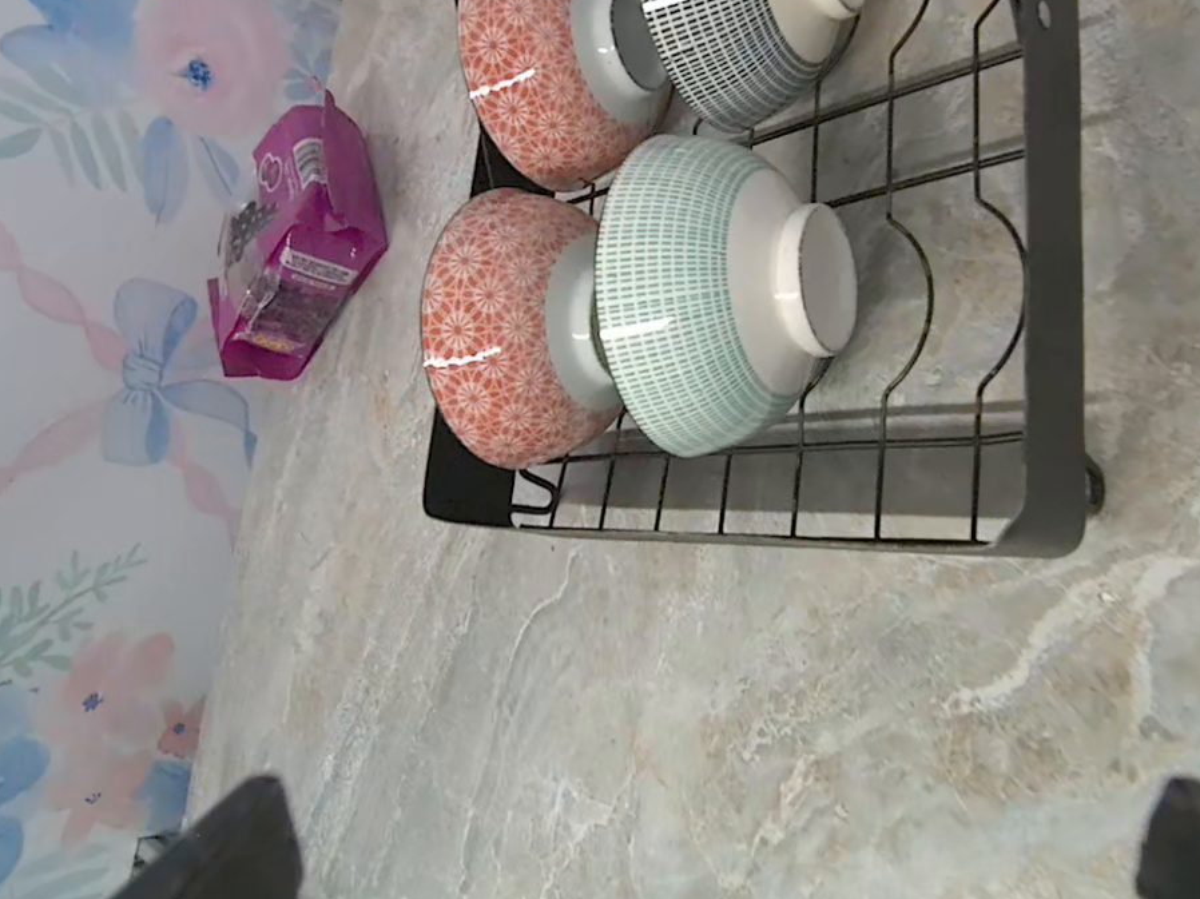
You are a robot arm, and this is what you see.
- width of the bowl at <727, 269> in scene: 3.6 inches
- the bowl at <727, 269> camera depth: 11.6 inches
